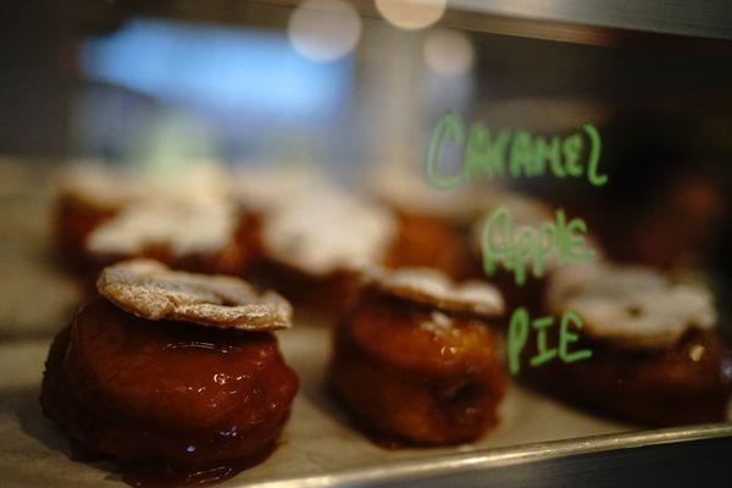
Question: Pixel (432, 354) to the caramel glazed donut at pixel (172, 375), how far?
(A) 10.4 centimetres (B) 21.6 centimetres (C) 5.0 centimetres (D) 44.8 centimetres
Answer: A

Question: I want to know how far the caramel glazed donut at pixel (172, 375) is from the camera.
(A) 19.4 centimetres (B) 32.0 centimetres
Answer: B

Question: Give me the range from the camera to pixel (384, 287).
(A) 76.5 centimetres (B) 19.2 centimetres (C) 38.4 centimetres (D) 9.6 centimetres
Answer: C

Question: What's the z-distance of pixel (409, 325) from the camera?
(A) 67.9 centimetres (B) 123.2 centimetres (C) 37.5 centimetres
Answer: C

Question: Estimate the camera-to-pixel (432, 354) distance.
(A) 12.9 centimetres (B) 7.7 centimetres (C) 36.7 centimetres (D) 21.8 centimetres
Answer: C

